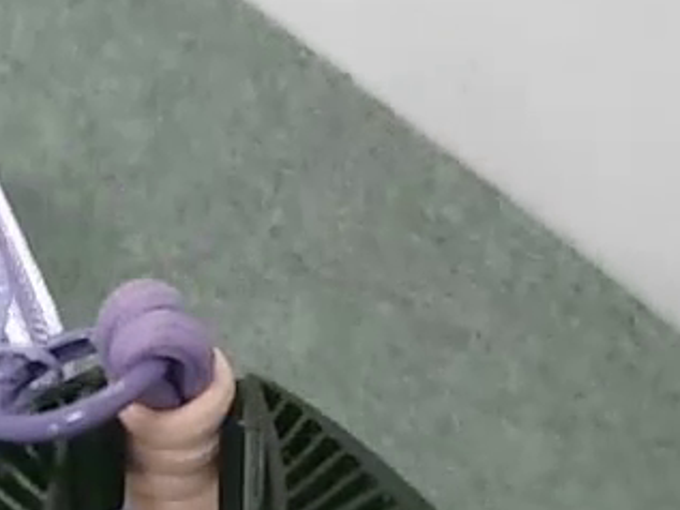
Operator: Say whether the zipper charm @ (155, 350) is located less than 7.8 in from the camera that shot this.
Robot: Yes
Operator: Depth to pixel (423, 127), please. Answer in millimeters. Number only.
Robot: 471
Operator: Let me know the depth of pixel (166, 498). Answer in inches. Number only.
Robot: 5.0
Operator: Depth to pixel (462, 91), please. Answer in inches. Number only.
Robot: 17.7
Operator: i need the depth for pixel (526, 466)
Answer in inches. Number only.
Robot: 15.2
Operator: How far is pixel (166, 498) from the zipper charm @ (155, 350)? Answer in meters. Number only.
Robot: 0.024
